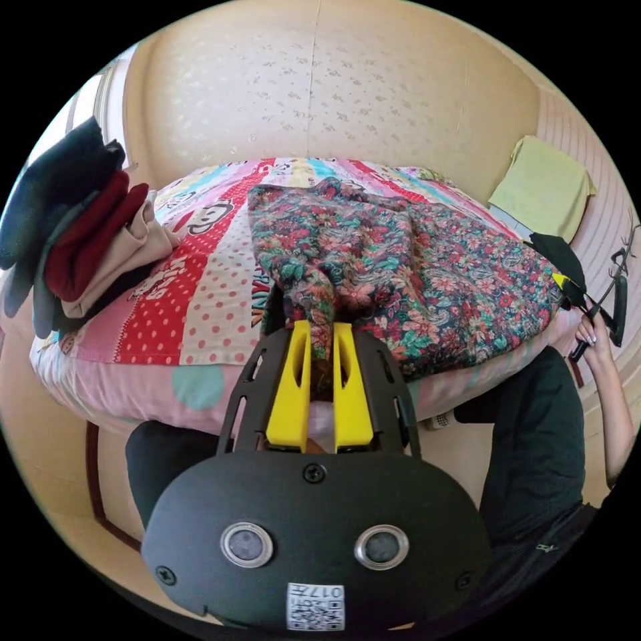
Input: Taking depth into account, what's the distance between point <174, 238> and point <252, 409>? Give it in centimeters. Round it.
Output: 43 cm
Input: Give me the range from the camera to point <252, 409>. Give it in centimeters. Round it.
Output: 7 cm
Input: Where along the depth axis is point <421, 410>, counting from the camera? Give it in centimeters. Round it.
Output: 20 cm
